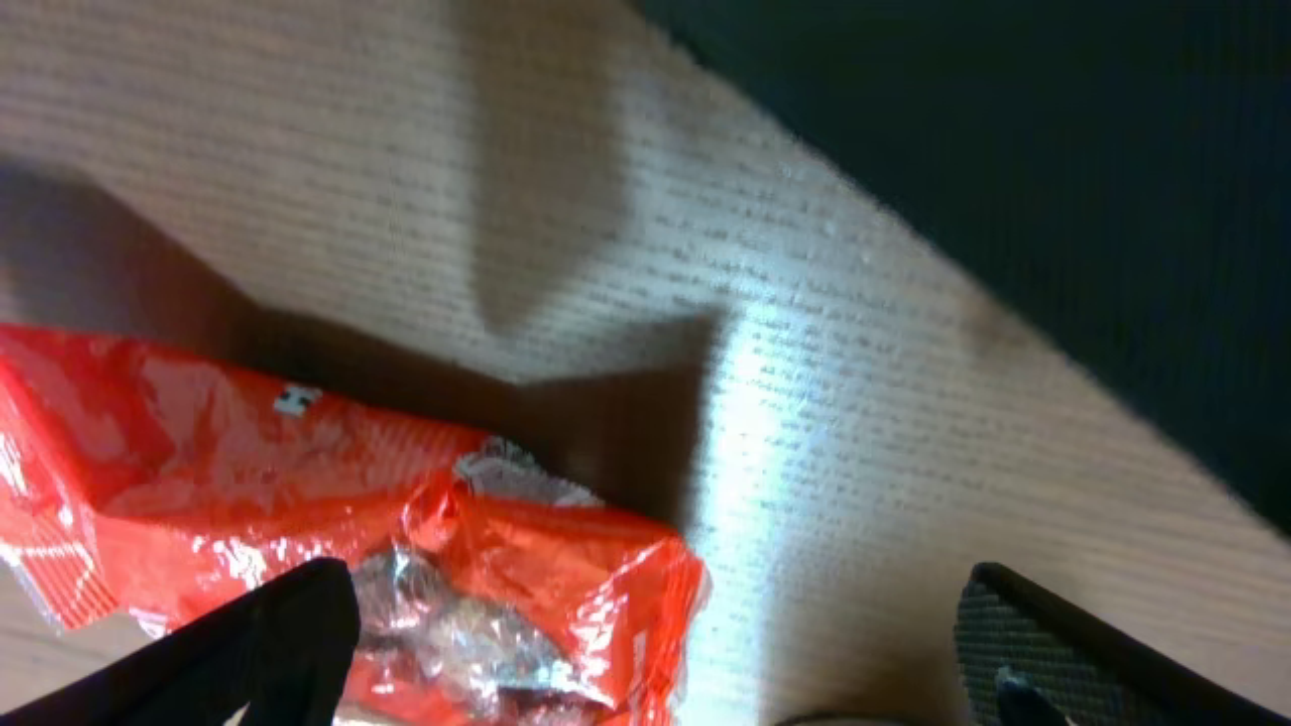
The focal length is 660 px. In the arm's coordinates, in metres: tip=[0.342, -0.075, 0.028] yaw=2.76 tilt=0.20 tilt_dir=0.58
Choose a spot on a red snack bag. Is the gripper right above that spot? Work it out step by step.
Red snack bag: at (194, 472)
Going straight down, the gripper lands at: (650, 548)
Error right in the image: about -0.078 m
Error up in the image: about 0.002 m
Image right, in the arm's axes = (cos(yaw), sin(yaw)) = (cos(2.76), sin(2.76)) = (-0.928, 0.372)
Image up, in the arm's axes = (-sin(yaw), cos(yaw)) = (-0.372, -0.928)
Move = error right * image right + error up * image up = -0.078 * (-0.928, 0.372) + 0.002 * (-0.372, -0.928) = (0.072, -0.031) m
New position = tip + move = (0.342, -0.075) + (0.072, -0.031) = (0.414, -0.106) m
Distance to move = sqrt(0.072^2 + (-0.031)^2) = 0.078 m
Lined up (within 0.02 m)? 0.078 >= 0.02, so no
